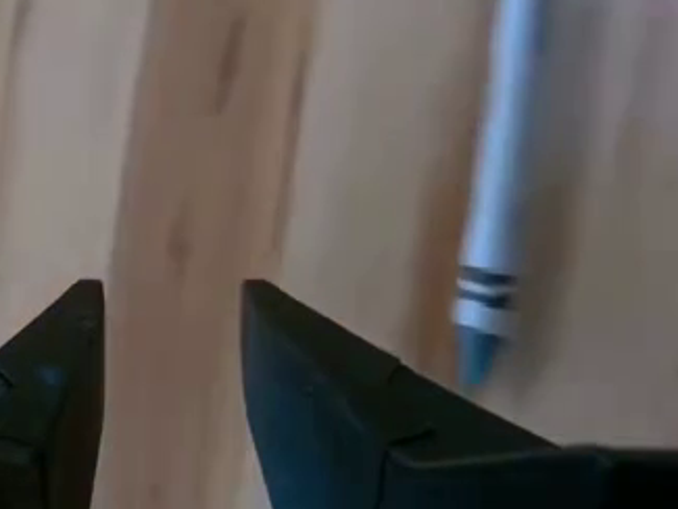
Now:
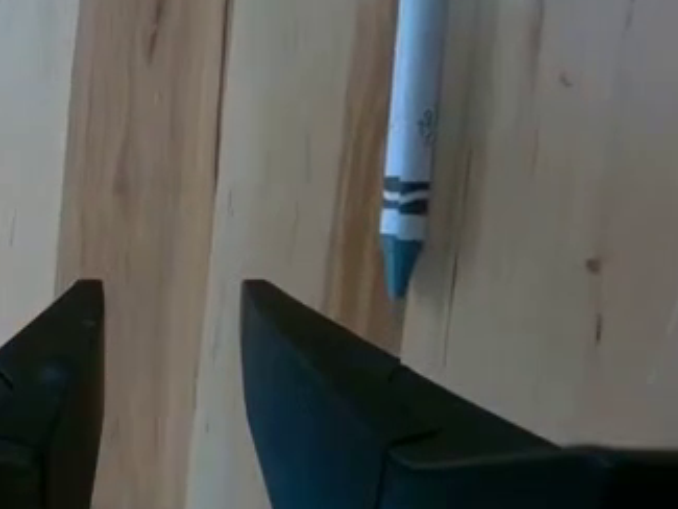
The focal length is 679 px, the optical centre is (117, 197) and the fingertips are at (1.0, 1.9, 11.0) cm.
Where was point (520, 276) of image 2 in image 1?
[606, 380]
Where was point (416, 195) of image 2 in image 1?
[499, 288]
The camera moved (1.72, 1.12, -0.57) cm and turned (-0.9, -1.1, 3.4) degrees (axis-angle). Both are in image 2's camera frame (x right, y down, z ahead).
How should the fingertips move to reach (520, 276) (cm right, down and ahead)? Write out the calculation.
In image 1: (606, 380)
Lens distortion: small
Corrected for the turn = (606, 380) rotated by (0.9, 1.1, -3.4) degrees = (634, 341)
Shift in x = 634 - 520 = 114 px
Pixels from centre = 634 - 117 = 517 px
Depth = (focal length · move right - pixels from centre · move ahead) / shift = (679 · 1.72 - 517 · (-0.57)) / 114 = (1167.88 - (-294.69)) / 114 = 1462.57 / 114 = 12.8 cm
Right of the camera = (x - centre x) · depth / focal length = (520 - 117) · 12.8 / 679 = 7.6 cm
Down from the camera = (y - centre y) · depth / focal length = (276 - 197) · 12.8 / 679 = 1.5 cm
From the fingertips = (right, down, depth) - fingertips = (7.6, 1.5, 12.8) - (1.0, 1.9, 11.0) = (6.6, -0.4, 1.8) cm
Would the fingertips close on that exact spot? no
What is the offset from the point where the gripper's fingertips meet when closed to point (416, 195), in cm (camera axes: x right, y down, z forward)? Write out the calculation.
In image 1: (499, 288)
Lens distortion: small
Corrected for the turn = (499, 288) rotated by (0.9, 1.1, -3.4) degrees = (520, 255)
Shift in x = 520 - 416 = 104 px
Pixels from centre = 520 - 117 = 403 px
Depth = (focal length · move right - pixels from centre · move ahead) / shift = (679 · 1.72 - 403 · (-0.57)) / 104 = (1167.88 - (-229.71)) / 104 = 1397.59 / 104 = 13.4 cm
Right of the camera = (x - centre x) · depth / focal length = (416 - 117) · 13.4 / 679 = 5.9 cm
Down from the camera = (y - centre y) · depth / focal length = (195 - 197) · 13.4 / 679 = 0.0 cm
From the fingertips = (right, down, depth) - fingertips = (5.9, 0.0, 13.4) - (1.0, 1.9, 11.0) = (4.9, -1.9, 2.4) cm
Would the fingertips close on that exact spot? no
